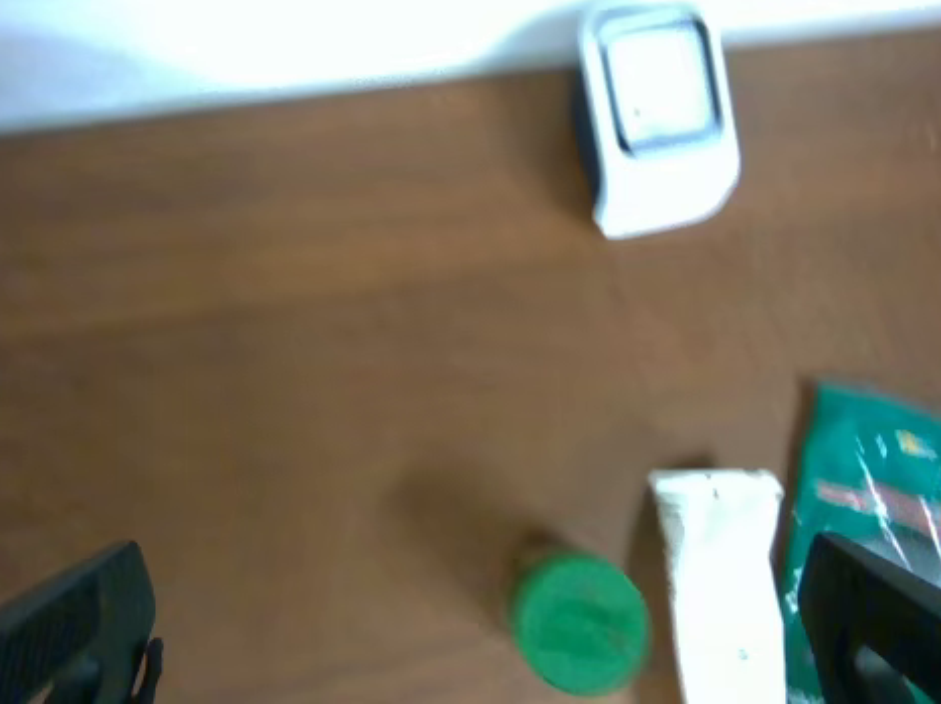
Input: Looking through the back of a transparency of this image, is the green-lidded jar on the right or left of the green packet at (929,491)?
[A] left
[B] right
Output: B
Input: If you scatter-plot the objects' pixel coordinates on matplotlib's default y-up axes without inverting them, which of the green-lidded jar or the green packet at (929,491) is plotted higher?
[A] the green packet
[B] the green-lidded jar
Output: B
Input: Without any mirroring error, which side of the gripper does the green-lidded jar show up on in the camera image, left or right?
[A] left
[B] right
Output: B
